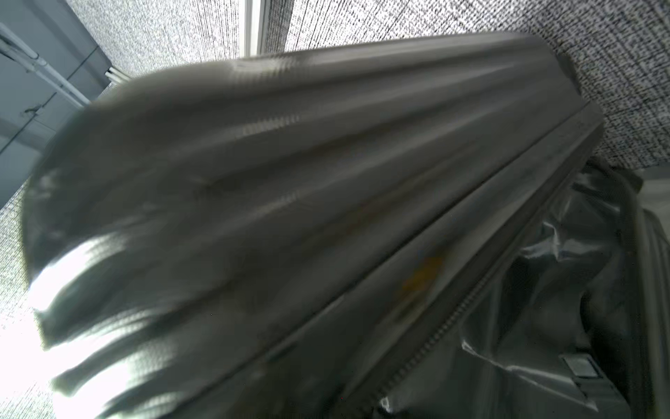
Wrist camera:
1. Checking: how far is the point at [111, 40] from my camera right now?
0.616 meters
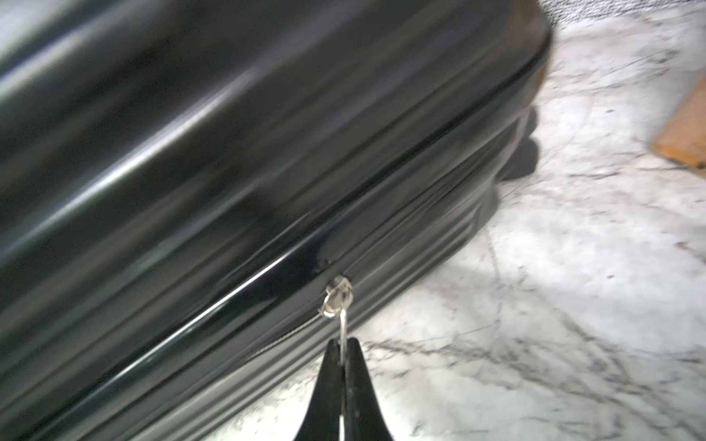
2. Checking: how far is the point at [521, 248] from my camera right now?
0.183 meters
